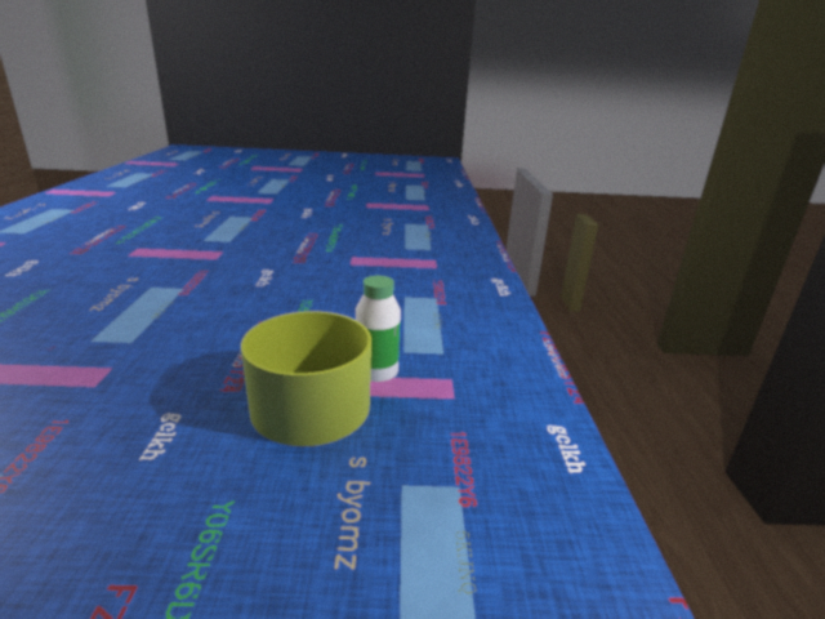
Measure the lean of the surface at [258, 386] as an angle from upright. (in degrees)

1

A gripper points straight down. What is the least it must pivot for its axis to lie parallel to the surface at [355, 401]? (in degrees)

1

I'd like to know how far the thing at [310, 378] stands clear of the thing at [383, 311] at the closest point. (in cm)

1.1

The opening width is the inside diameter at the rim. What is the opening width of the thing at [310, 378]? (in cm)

10.8

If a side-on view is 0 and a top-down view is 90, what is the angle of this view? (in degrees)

26

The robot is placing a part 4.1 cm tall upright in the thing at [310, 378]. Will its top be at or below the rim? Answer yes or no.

Yes

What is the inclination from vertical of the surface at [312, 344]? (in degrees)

1

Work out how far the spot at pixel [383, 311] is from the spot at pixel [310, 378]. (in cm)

11.9

